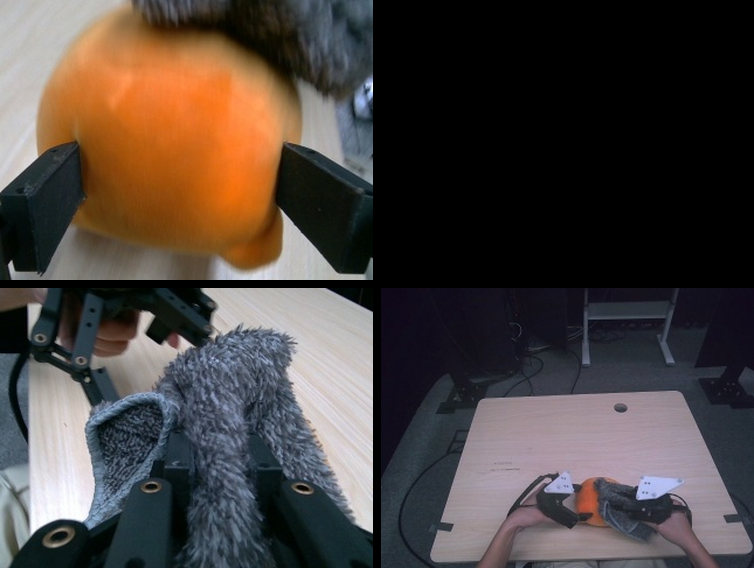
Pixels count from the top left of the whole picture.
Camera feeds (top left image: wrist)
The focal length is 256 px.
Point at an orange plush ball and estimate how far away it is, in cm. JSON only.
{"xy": [170, 134], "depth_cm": 7.4}
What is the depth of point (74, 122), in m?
0.09
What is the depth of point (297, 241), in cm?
14.9
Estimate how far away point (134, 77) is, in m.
0.08
